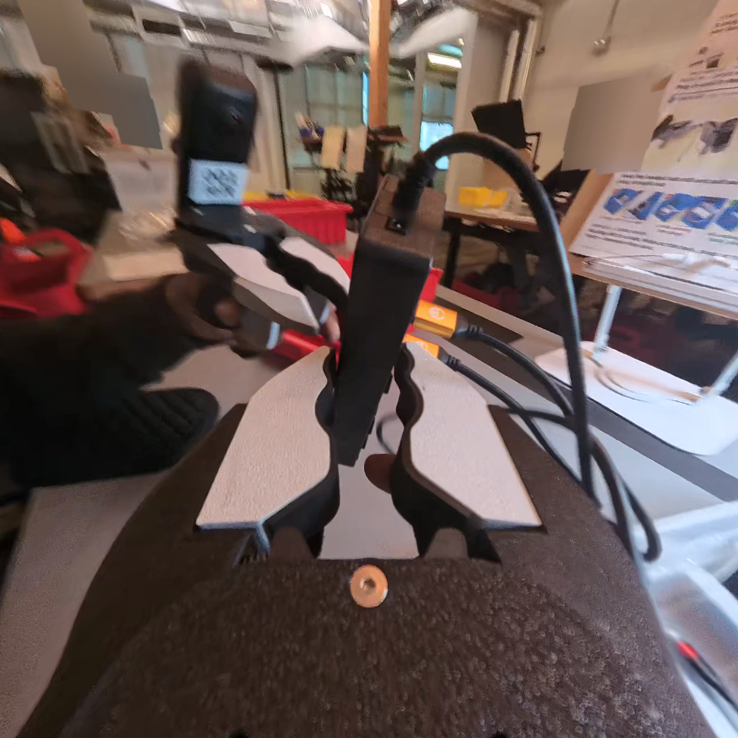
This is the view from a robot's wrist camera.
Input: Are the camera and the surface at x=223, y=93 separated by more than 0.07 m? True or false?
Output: true
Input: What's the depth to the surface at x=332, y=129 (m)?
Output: ~2.78 m
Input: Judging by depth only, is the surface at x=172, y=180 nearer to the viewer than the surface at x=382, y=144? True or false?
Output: true
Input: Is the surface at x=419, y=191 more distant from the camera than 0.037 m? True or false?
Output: true
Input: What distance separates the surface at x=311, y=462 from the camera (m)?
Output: ~0.07 m
